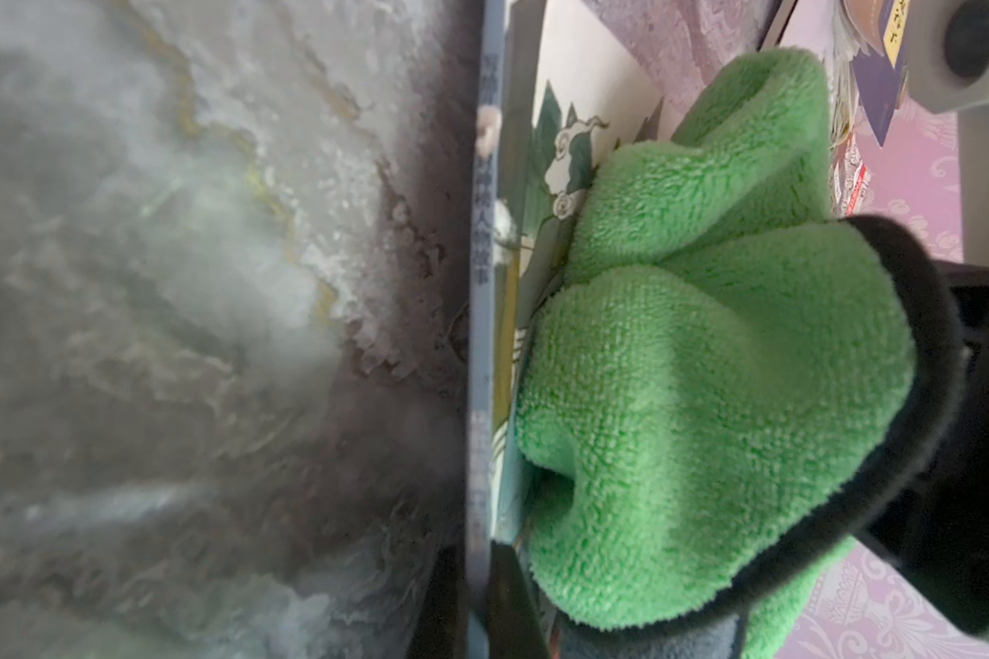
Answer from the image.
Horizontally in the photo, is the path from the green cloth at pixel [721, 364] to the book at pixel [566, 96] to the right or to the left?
Left.
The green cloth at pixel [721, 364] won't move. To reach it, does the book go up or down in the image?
Down.
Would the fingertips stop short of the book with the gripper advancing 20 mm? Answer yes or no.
Yes.
